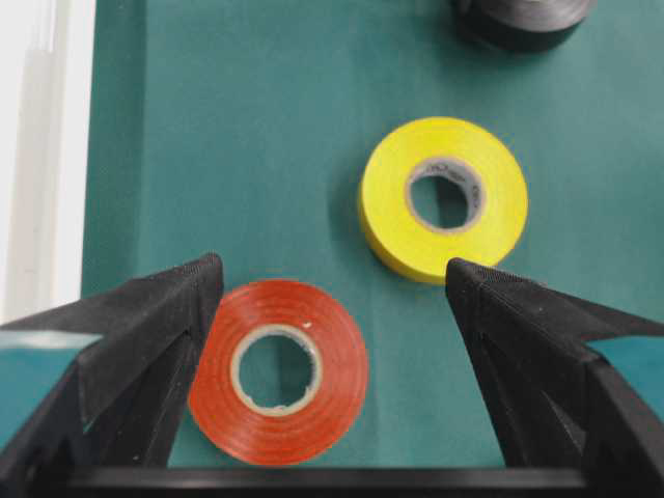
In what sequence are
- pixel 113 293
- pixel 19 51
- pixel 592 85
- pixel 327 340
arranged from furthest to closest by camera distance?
pixel 592 85, pixel 19 51, pixel 327 340, pixel 113 293

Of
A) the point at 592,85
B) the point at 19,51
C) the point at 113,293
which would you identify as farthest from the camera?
the point at 592,85

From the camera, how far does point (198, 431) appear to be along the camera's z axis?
0.27 m

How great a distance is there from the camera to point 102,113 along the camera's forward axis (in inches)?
11.90

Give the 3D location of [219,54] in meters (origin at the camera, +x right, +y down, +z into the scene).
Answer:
(-0.049, -0.091, 0.316)

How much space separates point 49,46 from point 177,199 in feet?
0.31

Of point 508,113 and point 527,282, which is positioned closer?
point 527,282

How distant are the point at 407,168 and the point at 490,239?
0.05 m

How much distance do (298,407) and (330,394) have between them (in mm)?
14

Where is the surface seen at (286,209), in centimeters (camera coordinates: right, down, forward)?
(-1.6, -1.6, 30.1)

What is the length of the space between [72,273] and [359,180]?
0.441ft

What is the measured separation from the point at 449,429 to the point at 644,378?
206 millimetres

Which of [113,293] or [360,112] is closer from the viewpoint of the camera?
[113,293]

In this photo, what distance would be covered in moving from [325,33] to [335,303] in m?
0.14

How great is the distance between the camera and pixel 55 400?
3.54 inches

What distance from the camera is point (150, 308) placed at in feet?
0.40

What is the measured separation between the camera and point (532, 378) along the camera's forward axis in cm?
11.9

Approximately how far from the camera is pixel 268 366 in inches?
11.12

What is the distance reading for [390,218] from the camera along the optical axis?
28.6cm

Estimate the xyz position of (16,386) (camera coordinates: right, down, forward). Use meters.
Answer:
(-0.043, 0.020, 0.092)

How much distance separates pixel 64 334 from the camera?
0.344 feet

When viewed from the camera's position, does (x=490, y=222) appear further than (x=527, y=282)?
Yes

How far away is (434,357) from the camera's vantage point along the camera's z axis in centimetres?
29.2
